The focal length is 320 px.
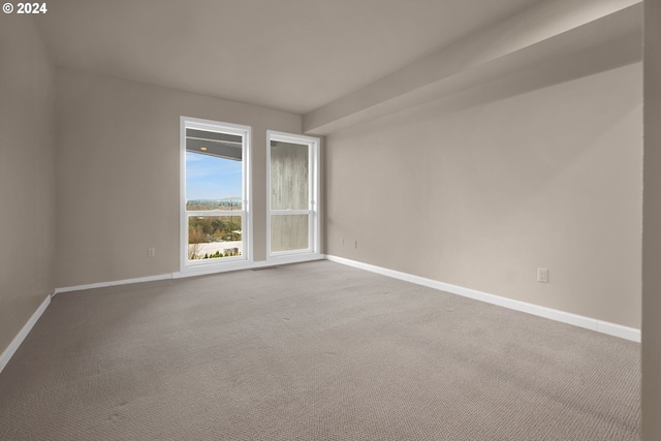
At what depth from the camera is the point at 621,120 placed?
2480 millimetres

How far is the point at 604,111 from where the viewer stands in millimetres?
2559

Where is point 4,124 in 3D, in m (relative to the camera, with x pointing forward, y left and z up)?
(2.11, 2.17, 0.64)

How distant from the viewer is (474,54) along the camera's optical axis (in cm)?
288

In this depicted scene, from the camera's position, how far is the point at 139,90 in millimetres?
4059

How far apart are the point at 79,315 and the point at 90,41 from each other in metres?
2.59

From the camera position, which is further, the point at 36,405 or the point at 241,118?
the point at 241,118

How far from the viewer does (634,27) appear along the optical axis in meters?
2.26

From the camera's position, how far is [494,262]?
3342 mm

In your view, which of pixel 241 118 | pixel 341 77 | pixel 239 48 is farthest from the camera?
pixel 241 118

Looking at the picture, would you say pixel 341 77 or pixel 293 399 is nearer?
pixel 293 399

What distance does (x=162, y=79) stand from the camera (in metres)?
3.95

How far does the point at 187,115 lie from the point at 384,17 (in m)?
3.01

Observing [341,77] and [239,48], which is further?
[341,77]

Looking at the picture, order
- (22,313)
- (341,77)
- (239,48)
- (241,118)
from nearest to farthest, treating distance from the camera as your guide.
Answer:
1. (22,313)
2. (239,48)
3. (341,77)
4. (241,118)

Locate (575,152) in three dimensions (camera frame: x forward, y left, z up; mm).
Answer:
(2723, -2100, 583)

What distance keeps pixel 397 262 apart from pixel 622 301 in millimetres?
2380

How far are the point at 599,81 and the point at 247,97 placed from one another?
4.06 m

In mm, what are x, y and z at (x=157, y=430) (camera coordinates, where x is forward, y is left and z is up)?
(1437, 781, -947)

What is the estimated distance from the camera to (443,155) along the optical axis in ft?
12.5

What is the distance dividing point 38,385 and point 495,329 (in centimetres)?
312

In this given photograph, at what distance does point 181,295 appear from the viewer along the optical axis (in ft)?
11.7

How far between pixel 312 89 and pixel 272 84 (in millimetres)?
548
